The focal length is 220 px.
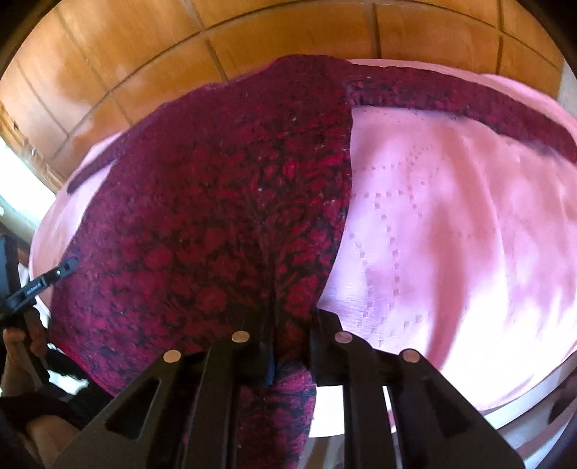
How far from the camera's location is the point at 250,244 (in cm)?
14.1

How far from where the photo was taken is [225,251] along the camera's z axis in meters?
0.14

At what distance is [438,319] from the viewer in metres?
0.10

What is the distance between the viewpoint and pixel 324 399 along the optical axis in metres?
0.10

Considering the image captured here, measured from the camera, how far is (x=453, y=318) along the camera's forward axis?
0.10 metres

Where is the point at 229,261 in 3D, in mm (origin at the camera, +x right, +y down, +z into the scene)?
(-35, 11, 140)

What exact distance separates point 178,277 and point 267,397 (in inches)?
3.96

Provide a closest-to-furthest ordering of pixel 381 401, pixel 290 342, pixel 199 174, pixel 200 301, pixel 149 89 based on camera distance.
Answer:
pixel 381 401
pixel 290 342
pixel 200 301
pixel 199 174
pixel 149 89

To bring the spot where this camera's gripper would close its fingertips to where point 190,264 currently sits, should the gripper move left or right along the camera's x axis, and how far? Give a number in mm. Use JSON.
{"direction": "left", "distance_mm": 67}

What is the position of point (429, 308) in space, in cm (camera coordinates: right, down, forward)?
(8.3, 3.8, 10.5)

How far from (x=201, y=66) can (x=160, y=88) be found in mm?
151

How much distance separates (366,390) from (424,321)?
0.253ft

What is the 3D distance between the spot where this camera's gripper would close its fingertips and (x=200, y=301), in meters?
0.06

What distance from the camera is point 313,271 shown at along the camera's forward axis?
0.354 feet

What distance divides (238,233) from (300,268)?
0.06 m

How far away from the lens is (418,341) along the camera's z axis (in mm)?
100

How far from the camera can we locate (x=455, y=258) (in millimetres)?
110

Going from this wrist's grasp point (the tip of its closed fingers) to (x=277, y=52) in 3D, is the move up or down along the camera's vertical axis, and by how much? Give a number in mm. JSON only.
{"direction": "up", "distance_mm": 502}

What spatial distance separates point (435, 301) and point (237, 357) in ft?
0.36

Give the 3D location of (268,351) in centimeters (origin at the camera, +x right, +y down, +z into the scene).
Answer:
(-0.6, 3.8, 7.1)

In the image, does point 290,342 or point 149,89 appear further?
point 149,89

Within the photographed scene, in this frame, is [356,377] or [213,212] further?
[213,212]

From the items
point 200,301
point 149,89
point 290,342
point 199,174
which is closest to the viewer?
point 290,342

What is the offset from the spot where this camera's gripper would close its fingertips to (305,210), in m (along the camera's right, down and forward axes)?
(0.011, -0.055, -0.003)

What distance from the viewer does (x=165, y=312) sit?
134 mm

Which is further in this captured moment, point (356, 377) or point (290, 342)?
point (290, 342)

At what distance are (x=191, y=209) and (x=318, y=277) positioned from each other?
0.398ft
